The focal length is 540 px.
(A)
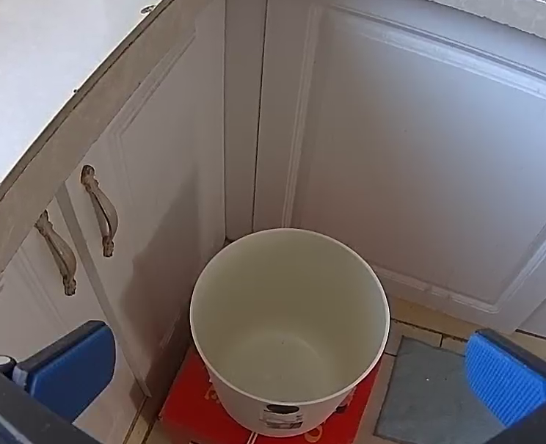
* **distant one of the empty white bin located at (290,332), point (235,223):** Point (235,223)
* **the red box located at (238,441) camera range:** 812 millimetres
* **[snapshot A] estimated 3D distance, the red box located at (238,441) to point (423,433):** 426 millimetres
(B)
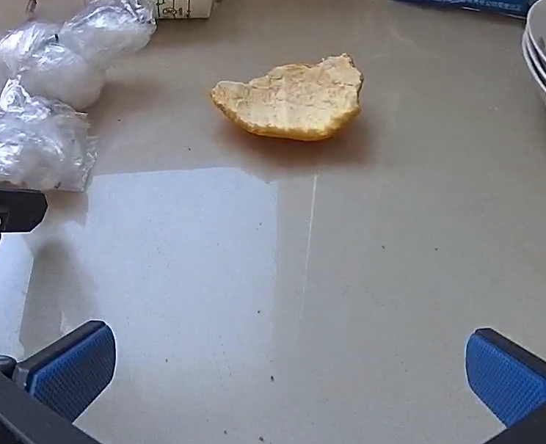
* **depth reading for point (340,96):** 265 millimetres
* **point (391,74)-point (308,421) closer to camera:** Point (308,421)
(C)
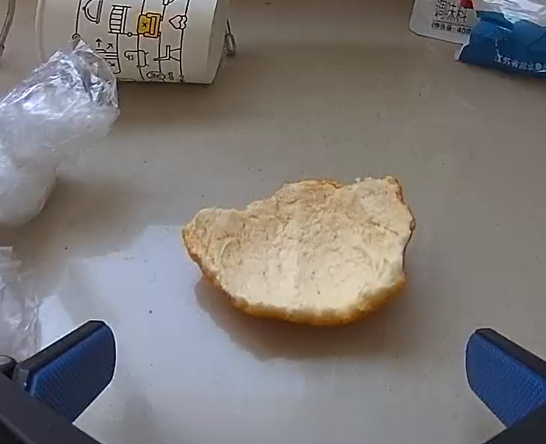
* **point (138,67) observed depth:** 242 millimetres
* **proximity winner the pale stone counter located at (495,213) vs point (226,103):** The pale stone counter located at (495,213)
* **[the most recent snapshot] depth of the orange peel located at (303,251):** 180 millimetres
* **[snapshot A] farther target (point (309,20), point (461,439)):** Point (461,439)
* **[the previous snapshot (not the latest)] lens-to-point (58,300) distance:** 209 millimetres
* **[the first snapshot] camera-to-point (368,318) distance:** 714 millimetres
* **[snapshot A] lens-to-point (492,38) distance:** 587 millimetres
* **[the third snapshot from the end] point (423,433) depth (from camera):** 1026 millimetres
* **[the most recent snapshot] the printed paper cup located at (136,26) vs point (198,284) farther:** The printed paper cup located at (136,26)
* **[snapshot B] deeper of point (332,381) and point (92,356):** Point (332,381)
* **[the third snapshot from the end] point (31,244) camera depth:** 444 millimetres
